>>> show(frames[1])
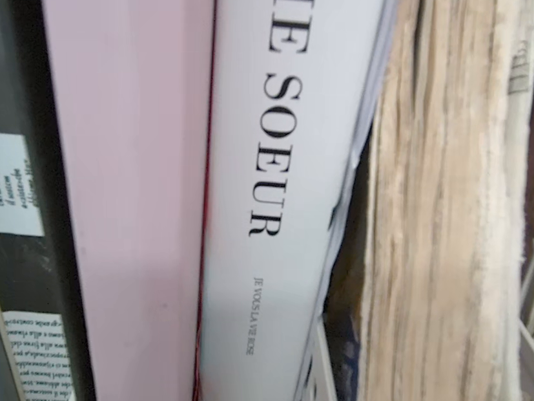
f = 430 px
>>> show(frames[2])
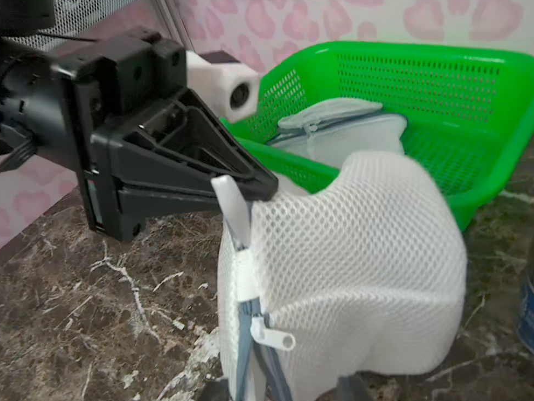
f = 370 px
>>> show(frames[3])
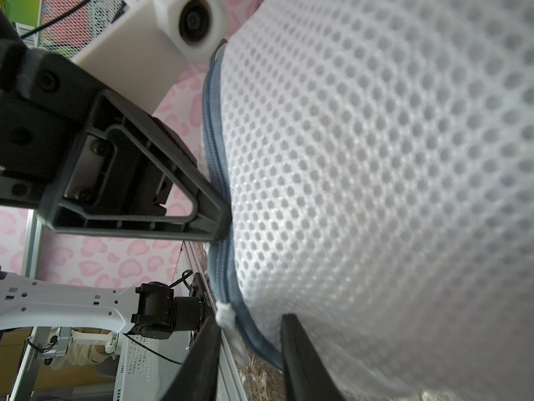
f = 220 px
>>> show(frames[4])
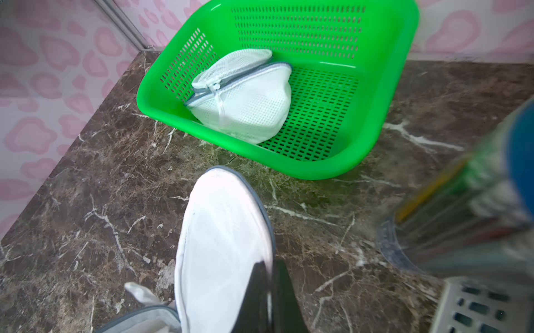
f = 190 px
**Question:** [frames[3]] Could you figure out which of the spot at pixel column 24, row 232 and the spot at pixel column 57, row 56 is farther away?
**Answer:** the spot at pixel column 24, row 232

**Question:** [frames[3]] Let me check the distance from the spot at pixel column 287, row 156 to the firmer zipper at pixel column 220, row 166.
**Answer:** 3.2 centimeters

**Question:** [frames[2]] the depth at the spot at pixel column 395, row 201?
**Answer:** 19.1 centimeters

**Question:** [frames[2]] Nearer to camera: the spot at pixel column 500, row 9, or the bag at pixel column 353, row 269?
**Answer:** the bag at pixel column 353, row 269

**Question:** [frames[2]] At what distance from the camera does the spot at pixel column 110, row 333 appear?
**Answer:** 45.4 centimeters

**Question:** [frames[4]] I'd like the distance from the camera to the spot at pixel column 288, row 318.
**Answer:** 6.2 centimeters

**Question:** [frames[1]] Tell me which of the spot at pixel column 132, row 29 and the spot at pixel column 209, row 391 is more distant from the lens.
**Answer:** the spot at pixel column 209, row 391

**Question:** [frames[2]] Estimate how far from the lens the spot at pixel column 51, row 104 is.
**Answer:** 19.0 centimeters

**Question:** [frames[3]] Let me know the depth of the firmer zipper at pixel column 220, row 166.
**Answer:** 8.7 centimeters

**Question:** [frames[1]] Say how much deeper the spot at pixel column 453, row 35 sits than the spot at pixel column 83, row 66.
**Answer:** 6.1 centimeters

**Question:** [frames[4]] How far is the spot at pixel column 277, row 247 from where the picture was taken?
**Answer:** 25.4 centimeters

